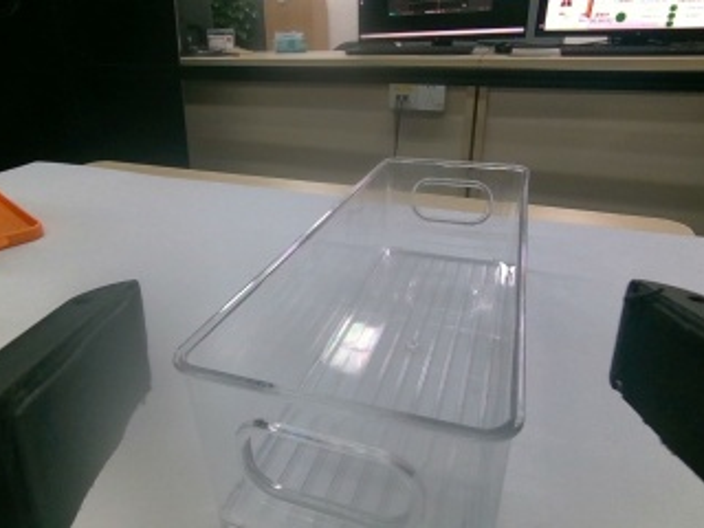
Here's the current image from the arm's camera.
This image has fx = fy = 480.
1. Let me know the depth of pixel (271, 436). (in inches) Answer in a sentence.
Its depth is about 5.6 inches.
2. I want to know how far pixel (243, 75) is from the camera. (in inches) Tell me briefly.
Estimated at 62.0 inches.
3. how far away is pixel (441, 500) from the camera in this shot
(in inches) Answer in a sentence.
The camera is 5.0 inches from pixel (441, 500).
4. Give the 3D distance separating pixel (243, 75) and pixel (188, 221). (in inches) Tell me briefly.
Best guess: 50.7 inches.
5. Distance from pixel (271, 436) to pixel (82, 62)? (in inches) Answer in a sentence.
The distance is about 64.7 inches.
6. What is the depth value of pixel (181, 106)? (in inches) Tell me briefly.
Around 54.2 inches.
7. please estimate depth for pixel (188, 221)
(in inches) Tell me briefly.
17.6 inches, roughly.
